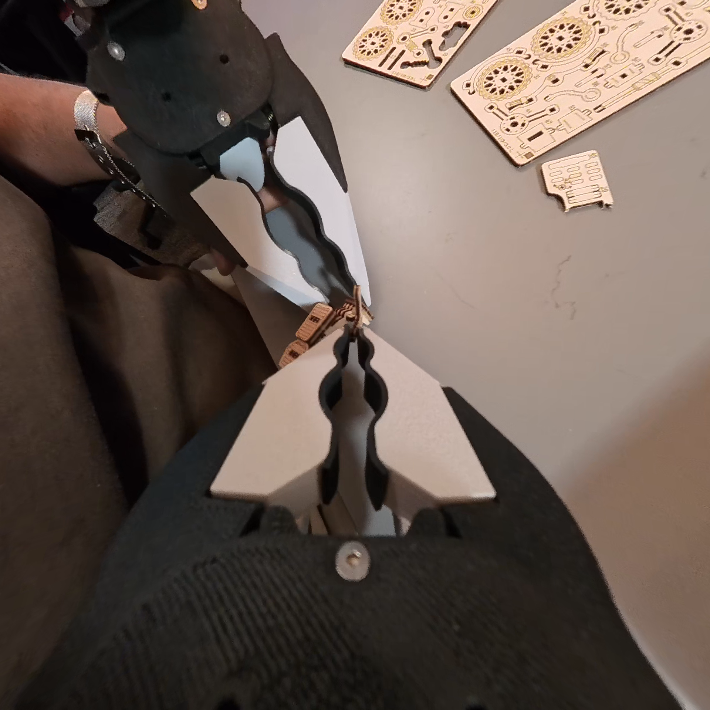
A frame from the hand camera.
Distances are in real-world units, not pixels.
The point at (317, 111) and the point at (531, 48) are 170 mm apart.
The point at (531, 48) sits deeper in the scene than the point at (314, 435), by 123 mm.
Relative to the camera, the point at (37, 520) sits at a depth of 108 mm.
